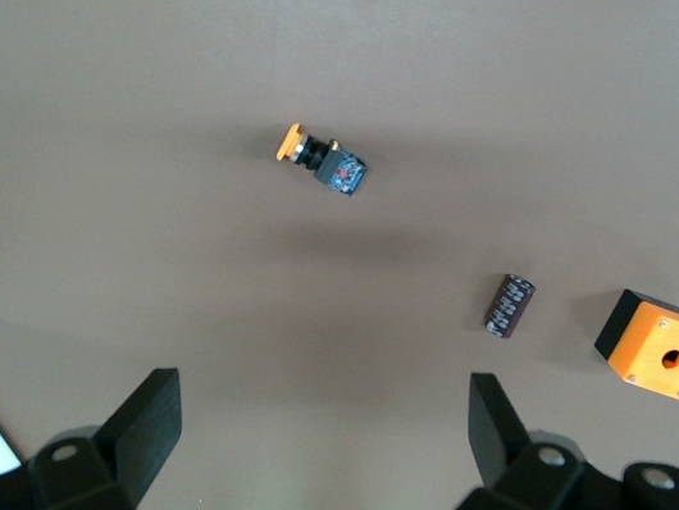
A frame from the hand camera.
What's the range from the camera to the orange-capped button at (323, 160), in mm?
~459 mm
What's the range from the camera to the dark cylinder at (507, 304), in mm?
~508 mm
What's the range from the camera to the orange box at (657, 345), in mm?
~482 mm
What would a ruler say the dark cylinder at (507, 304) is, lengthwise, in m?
~0.067 m
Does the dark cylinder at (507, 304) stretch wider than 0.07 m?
No
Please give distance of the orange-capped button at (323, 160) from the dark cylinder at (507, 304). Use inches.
~9.4 in
